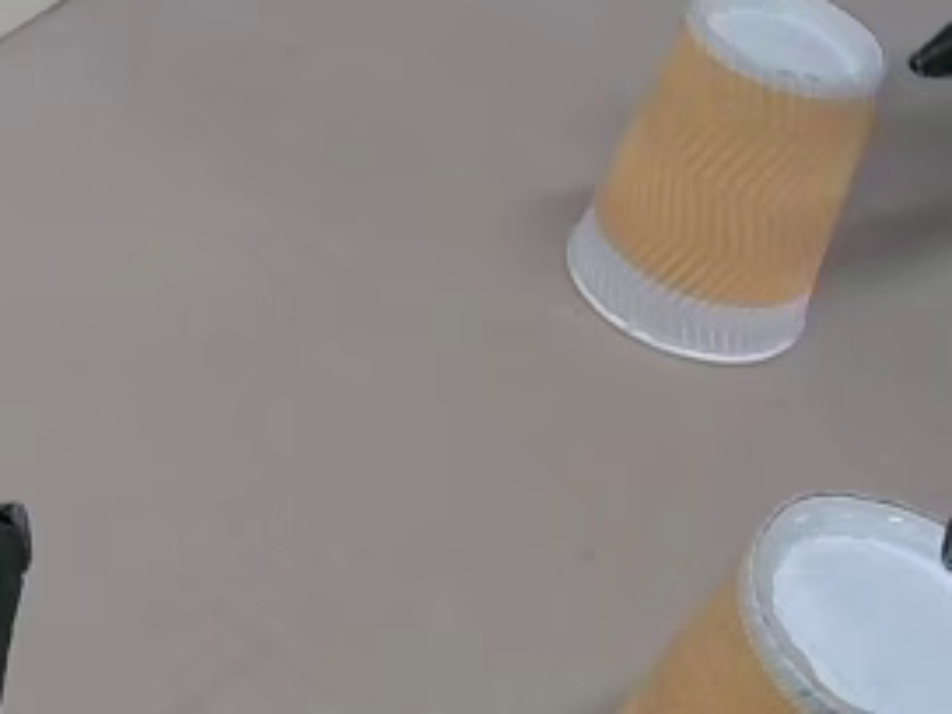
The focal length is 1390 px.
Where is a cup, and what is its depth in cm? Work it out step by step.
Location: (701, 243)
Edges: (626, 135), (842, 207)
Size in the image = √((842 - 626)² + (207 - 135)²) = 228 px
Real size ≈ 6.1 cm
Distance from the camera = focal length × real size / size in the image = 1390 × 6.1 / 228 = 37.2 cm
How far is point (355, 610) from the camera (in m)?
0.294
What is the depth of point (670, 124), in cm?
35.5
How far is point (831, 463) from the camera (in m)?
0.360
